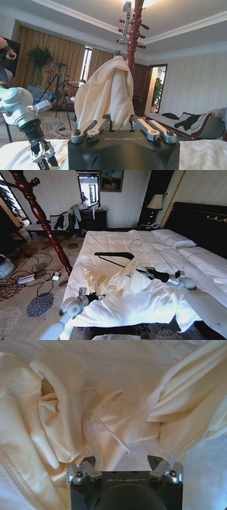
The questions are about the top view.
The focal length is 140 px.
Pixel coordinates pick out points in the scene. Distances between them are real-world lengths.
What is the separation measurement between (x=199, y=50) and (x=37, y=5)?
4.299 metres

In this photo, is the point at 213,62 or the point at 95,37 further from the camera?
the point at 95,37

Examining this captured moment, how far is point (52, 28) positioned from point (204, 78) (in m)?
4.463

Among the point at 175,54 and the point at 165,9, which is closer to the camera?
the point at 165,9

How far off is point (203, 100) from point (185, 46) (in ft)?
5.151

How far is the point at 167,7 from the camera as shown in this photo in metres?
2.591

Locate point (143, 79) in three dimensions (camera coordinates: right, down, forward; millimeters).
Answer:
(1242, -274, 5507)

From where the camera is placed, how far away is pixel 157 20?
311.2 centimetres

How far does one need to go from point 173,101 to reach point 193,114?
77.0 centimetres

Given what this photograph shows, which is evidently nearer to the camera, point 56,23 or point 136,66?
point 56,23

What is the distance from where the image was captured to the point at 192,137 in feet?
9.275

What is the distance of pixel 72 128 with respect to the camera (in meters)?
2.783

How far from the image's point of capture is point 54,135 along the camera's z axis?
229.5cm

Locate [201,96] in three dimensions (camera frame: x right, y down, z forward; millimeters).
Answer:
(2315, 261, 3562)

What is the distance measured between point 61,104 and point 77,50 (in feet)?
7.239

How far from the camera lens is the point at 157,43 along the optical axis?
4172 mm

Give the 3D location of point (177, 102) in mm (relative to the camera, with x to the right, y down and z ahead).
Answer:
(1969, 486, 4163)

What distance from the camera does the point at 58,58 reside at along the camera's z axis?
4.771m

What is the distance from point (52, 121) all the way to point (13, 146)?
8.158 ft

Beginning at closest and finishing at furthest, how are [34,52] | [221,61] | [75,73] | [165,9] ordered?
[165,9], [221,61], [34,52], [75,73]

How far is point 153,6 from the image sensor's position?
265.2 cm

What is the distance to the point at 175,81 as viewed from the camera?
4.390 meters

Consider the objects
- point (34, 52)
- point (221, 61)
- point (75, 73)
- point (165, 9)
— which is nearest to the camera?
point (165, 9)
